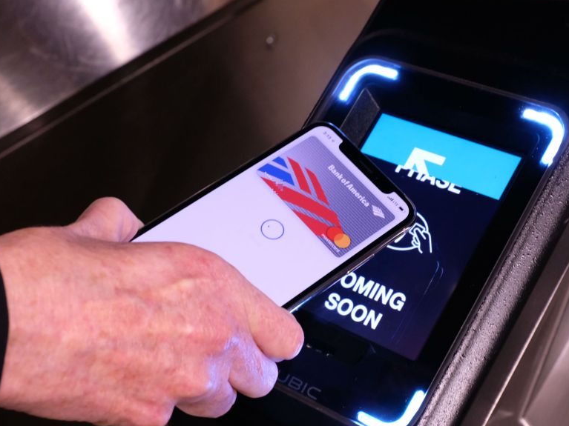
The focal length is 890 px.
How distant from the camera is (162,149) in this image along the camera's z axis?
3.68ft

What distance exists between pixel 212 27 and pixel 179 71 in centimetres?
7

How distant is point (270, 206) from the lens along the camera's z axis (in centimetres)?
57

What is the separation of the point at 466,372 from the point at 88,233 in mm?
235

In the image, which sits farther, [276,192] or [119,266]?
[276,192]

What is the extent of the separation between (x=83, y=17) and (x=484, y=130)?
0.61 meters

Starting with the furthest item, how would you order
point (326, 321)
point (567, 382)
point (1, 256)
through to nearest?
point (567, 382)
point (326, 321)
point (1, 256)

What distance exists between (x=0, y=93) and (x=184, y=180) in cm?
31

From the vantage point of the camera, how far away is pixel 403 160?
60 centimetres

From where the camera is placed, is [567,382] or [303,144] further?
[567,382]

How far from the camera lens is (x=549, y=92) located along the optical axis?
583 mm

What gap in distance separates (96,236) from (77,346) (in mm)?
90

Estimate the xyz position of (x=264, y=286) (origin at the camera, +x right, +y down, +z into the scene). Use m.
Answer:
(-0.01, 0.04, 0.54)

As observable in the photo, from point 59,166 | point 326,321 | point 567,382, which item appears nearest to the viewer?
point 326,321

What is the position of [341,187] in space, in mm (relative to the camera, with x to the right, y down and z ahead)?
(37, -17, 572)

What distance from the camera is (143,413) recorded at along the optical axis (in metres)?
0.48

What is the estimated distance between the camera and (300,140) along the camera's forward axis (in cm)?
59

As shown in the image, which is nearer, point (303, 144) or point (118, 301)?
point (118, 301)

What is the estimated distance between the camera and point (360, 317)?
556 millimetres

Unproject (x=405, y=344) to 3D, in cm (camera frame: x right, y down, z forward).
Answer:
(7, 8, 53)

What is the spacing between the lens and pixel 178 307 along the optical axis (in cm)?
47

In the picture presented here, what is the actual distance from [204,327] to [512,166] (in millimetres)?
229

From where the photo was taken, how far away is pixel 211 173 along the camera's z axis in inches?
48.4
